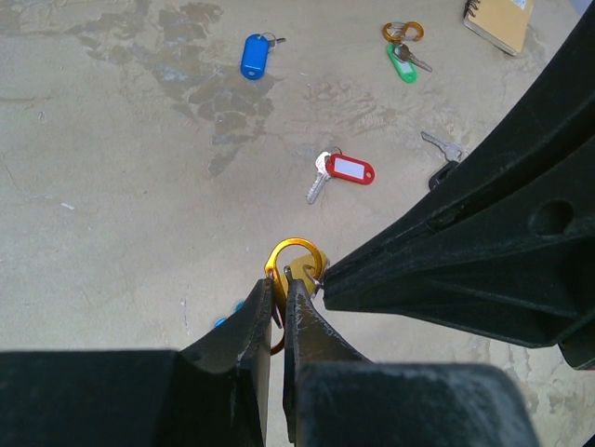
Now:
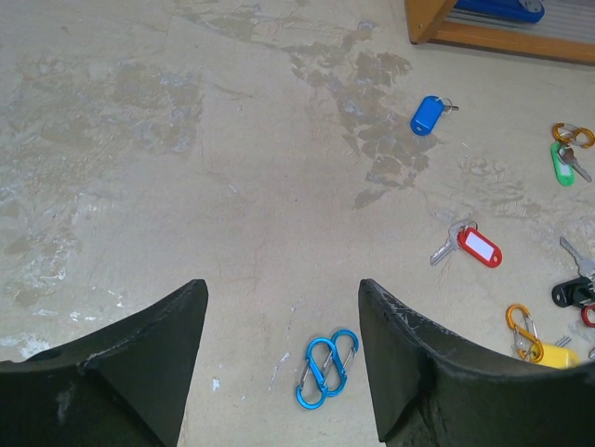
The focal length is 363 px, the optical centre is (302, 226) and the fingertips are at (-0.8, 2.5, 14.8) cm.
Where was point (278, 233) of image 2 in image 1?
[138, 233]
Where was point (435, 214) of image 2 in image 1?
[296, 153]
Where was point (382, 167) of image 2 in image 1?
[226, 125]
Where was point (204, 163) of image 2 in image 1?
[20, 191]
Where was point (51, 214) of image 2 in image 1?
out of view
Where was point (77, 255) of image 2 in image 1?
out of view
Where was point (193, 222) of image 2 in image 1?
[34, 259]
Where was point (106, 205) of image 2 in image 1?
out of view
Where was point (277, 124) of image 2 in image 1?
[92, 118]
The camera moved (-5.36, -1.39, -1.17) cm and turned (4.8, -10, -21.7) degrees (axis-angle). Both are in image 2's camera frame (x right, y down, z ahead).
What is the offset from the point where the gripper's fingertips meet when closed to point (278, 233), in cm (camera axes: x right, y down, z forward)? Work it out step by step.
In image 1: (138, 233)
Lens distortion: small
With the camera's turn undone = (138, 233) rotated by (-4.8, 10, 21.7) degrees = (211, 215)
Shift in x = 211 - 278 = -67 px
Pixels from centre = 211 - 302 = -91 px
Depth = (focal length * move right - pixels from centre * move ahead) / shift = (363 * (-5.36) - (-91) * (-1.17)) / (-67) = (-1945.68 - 106.47) / (-67) = -2052.15 / (-67) = 30.6 cm
Right of the camera = (x - centre x) * depth / focal length = (278 - 302) * 30.6 / 363 = -2.0 cm
Down from the camera = (y - centre y) * depth / focal length = (233 - 226) * 30.6 / 363 = 0.6 cm
Offset = (right, down, depth) - fingertips = (-2.0, 0.6, 30.6) - (-0.8, 2.5, 14.8) = (-1.2, -1.9, 15.8) cm
Between the fingers? no
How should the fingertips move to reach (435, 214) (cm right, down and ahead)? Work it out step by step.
In image 1: (296, 153)
Lens distortion: small
With the camera's turn undone = (296, 153) rotated by (-4.8, 10, 21.7) degrees = (380, 197)
Shift in x = 380 - 435 = -55 px
Pixels from centre = 380 - 302 = 78 px
Depth = (focal length * move right - pixels from centre * move ahead) / shift = (363 * (-5.36) - 78 * (-1.17)) / (-55) = (-1945.68 - (-91.26)) / (-55) = -1854.42 / (-55) = 33.7 cm
Right of the camera = (x - centre x) * depth / focal length = (435 - 302) * 33.7 / 363 = 12.3 cm
Down from the camera = (y - centre y) * depth / focal length = (214 - 226) * 33.7 / 363 = -1.1 cm
Offset = (right, down, depth) - fingertips = (12.3, -1.1, 33.7) - (-0.8, 2.5, 14.8) = (13.1, -3.6, 18.9) cm
Between the fingers? no
